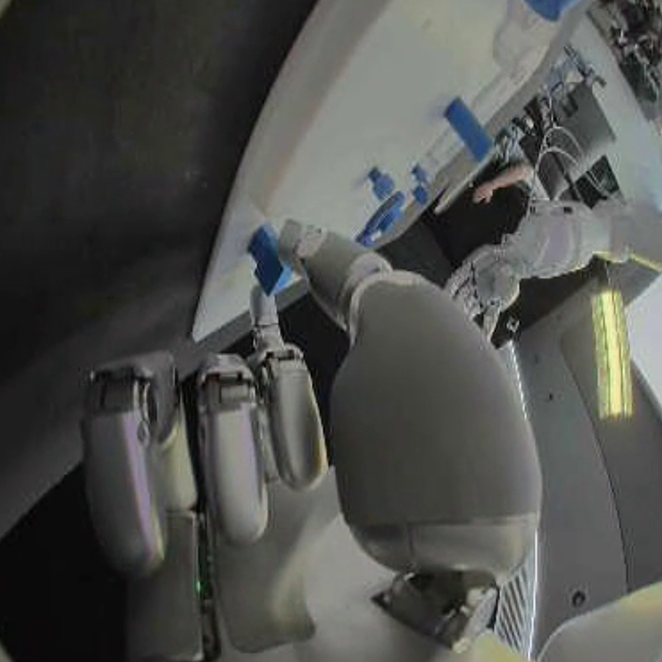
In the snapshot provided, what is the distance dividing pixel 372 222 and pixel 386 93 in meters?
0.200

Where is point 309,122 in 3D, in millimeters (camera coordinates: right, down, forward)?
(-7, -53, 65)

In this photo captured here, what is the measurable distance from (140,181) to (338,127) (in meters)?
0.069

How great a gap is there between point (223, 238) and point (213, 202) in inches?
0.65

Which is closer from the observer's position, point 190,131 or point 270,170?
point 190,131

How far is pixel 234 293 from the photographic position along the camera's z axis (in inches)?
6.18

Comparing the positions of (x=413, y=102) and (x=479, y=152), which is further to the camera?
(x=479, y=152)

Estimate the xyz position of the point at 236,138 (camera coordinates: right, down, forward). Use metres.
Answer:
(-0.034, -0.056, 0.072)

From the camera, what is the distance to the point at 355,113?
0.075 metres

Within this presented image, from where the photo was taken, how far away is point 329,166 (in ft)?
0.313

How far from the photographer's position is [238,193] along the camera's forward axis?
0.294 feet

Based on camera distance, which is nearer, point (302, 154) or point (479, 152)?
point (302, 154)

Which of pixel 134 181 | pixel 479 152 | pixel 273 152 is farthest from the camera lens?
pixel 479 152

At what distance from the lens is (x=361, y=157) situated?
109mm

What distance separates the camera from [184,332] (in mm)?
152

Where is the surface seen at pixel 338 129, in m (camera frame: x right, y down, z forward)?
(0.003, -0.060, 0.077)

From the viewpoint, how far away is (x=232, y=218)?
9.7 cm

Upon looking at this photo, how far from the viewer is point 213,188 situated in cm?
8.2

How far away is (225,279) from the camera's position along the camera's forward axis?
0.132 m

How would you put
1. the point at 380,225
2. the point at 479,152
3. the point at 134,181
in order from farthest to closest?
the point at 380,225, the point at 479,152, the point at 134,181

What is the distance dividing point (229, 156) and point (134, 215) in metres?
0.038

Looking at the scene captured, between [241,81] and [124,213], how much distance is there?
50 millimetres
